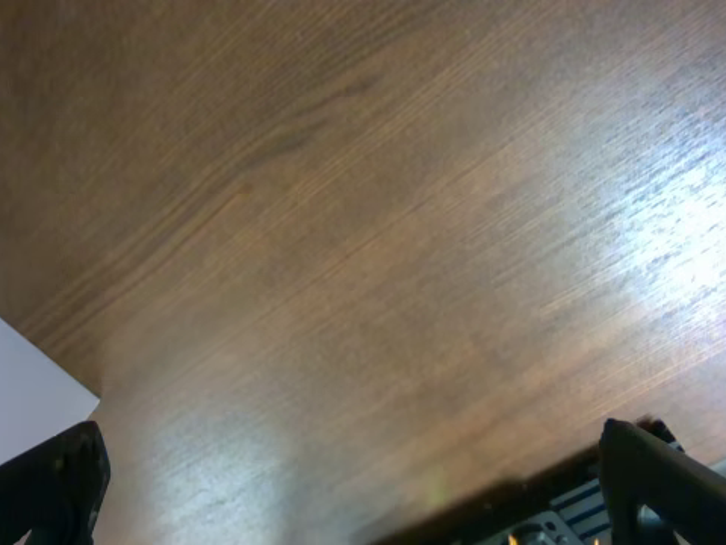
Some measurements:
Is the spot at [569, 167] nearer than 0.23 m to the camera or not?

no

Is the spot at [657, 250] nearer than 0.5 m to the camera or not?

yes

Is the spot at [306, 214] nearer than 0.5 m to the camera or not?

yes

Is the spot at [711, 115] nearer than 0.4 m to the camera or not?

yes

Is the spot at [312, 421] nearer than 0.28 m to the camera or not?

no

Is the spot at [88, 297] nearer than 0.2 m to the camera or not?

no

